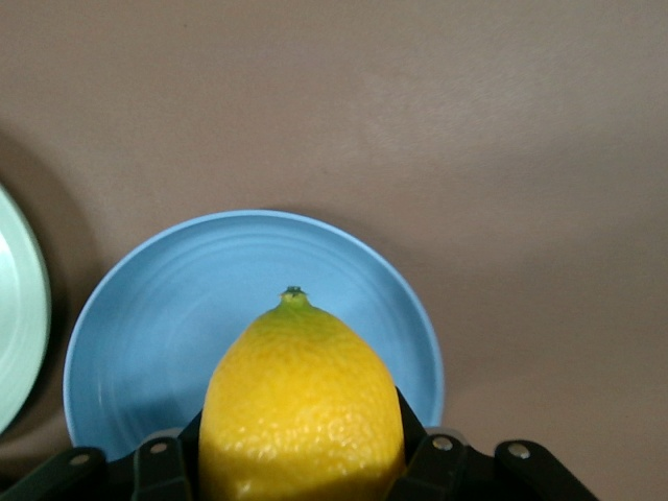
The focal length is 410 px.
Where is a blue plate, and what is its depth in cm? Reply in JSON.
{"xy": [161, 318], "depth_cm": 21.7}
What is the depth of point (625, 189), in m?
0.238
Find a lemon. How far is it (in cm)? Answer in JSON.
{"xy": [303, 414], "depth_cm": 9.8}
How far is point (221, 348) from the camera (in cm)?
22.5
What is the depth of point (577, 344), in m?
0.247
